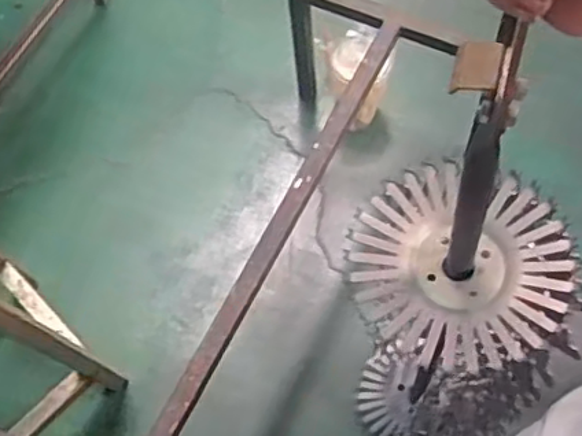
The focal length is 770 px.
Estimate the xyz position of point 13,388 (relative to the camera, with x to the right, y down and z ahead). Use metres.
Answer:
(-0.530, 0.326, 1.480)

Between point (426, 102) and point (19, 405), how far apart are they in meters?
1.001

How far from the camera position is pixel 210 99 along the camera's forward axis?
5.404 ft

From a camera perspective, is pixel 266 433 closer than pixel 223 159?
Yes

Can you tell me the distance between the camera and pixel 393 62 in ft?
4.956

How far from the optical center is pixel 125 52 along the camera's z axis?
69.43 inches

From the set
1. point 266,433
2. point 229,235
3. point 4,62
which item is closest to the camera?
point 266,433

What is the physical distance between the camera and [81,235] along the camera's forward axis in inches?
61.48

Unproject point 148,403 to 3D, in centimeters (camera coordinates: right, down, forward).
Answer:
(-25.2, 33.0, 137.6)

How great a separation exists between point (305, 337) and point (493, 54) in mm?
1046

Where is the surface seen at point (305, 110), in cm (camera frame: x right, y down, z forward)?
(3.1, -23.0, 165.3)

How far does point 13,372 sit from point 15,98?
589 mm

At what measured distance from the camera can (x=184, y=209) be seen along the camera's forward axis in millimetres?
1620

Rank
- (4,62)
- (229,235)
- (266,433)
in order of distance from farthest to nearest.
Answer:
(4,62), (229,235), (266,433)

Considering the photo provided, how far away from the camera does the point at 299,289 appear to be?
1453mm

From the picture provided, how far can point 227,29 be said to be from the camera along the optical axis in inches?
70.90

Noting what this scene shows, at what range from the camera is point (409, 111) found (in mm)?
1581

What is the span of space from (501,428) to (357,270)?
0.550 metres

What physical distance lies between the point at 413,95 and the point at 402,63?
0.069 meters

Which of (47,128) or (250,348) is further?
(47,128)

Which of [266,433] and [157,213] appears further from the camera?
[157,213]

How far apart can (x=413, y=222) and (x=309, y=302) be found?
2.411ft

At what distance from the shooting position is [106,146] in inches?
66.12
